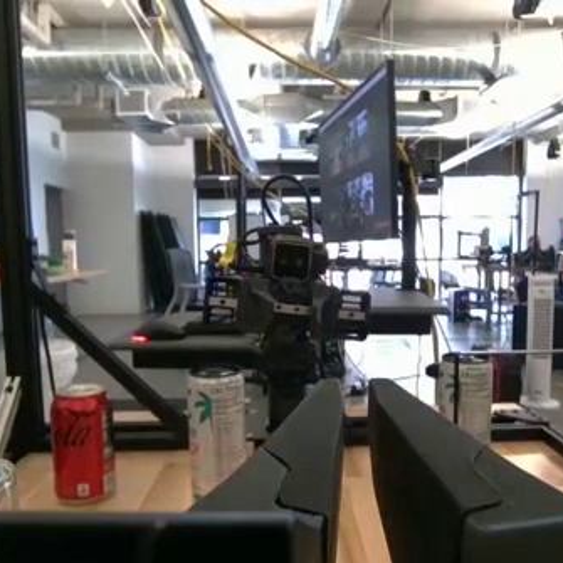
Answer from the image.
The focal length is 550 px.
Sweeping across the picture rightward, which of the white can located at <214, 395> or the canned beverage located at <83, 446> gets touched last? -> the white can
To crop this photo so the white can located at <214, 395> stays in but the canned beverage located at <83, 446> is cut off, which side should I trim from, right or left? -> left
